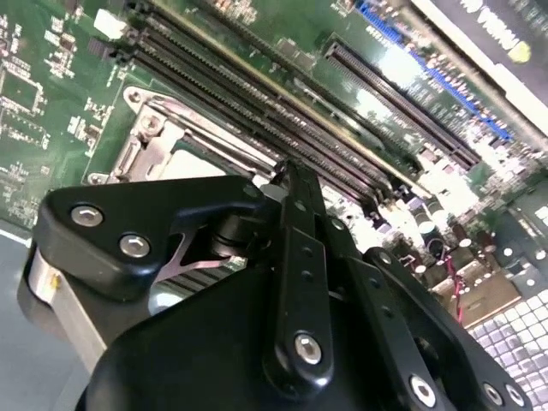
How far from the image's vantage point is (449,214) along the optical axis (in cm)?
18.9

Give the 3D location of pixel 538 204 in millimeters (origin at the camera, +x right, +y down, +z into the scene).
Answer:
(135, 1, 170)

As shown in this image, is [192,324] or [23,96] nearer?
[192,324]

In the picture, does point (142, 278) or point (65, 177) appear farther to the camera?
point (65, 177)

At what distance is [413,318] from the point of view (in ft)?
0.33

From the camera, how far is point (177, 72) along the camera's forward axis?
0.15m

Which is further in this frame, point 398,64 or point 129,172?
point 129,172

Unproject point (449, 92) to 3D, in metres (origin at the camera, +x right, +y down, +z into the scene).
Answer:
(0.078, -0.049, 0.150)

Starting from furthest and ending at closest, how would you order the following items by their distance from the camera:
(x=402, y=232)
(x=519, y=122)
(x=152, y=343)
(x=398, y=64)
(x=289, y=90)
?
(x=402, y=232), (x=398, y=64), (x=289, y=90), (x=519, y=122), (x=152, y=343)

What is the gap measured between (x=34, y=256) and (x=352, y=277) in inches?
3.10

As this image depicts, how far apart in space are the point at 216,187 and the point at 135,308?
0.152ft

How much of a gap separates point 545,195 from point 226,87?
6.53 inches

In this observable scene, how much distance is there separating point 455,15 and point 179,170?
0.13 m

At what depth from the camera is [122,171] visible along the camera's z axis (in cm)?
17.3

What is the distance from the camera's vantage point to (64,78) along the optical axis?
15.2 centimetres

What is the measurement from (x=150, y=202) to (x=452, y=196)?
0.16 m

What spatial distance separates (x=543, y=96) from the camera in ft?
0.26

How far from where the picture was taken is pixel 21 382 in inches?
6.33

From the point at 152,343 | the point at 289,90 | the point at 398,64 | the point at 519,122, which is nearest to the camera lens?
the point at 152,343

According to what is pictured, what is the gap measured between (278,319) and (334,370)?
17 mm

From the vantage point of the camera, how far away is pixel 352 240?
120 millimetres

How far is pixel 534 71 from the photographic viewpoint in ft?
0.25

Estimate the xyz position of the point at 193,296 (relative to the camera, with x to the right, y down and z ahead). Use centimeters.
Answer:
(-1.7, 2.1, 7.4)
